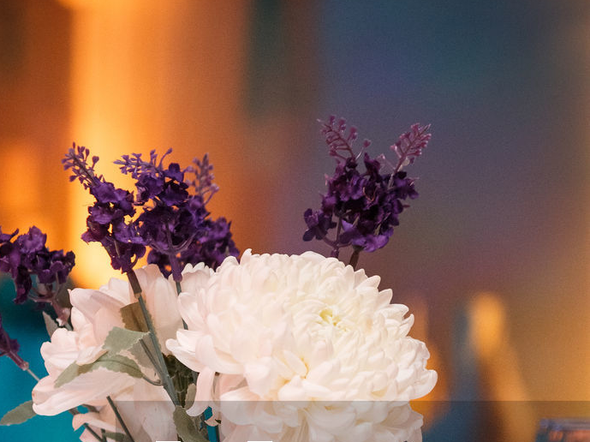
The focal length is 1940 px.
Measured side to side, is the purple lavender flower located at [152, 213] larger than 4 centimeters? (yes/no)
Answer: Yes.
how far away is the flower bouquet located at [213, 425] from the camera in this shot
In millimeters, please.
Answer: About 857 millimeters.
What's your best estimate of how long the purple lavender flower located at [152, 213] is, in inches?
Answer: About 3.3 inches.
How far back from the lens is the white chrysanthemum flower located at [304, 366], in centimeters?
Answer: About 81.6 centimeters.
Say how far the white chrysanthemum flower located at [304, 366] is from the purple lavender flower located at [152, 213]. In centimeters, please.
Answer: About 9.9 centimeters.
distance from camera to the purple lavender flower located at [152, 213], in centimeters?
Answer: About 84.8 centimeters.
